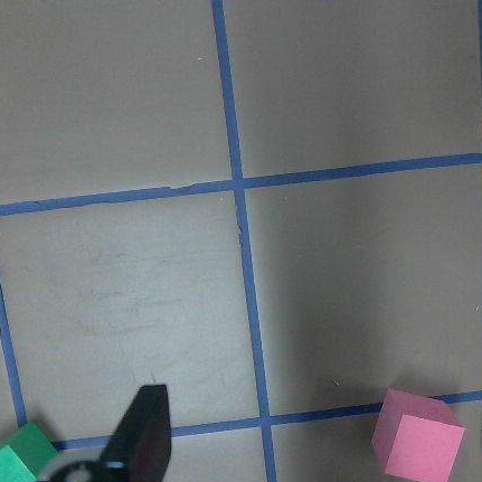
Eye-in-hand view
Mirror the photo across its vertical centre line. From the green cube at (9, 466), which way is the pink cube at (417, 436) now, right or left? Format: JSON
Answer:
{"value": "left"}
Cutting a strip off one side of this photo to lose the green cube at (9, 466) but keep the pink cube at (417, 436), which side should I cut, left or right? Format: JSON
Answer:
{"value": "left"}
